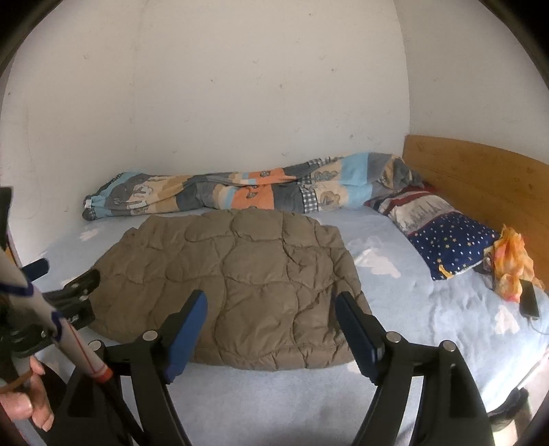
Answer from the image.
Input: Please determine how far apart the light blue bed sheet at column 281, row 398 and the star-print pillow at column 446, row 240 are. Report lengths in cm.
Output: About 61.2 centimetres, straight-line.
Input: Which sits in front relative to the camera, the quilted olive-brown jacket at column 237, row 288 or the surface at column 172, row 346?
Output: The surface at column 172, row 346 is closer.
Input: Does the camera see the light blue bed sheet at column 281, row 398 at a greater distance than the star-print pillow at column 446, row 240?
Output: no
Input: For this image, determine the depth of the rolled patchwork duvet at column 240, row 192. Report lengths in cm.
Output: Its depth is about 85.9 centimetres.
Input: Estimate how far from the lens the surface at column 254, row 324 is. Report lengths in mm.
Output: I'd say 237 millimetres.
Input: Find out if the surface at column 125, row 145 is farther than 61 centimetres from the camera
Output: yes
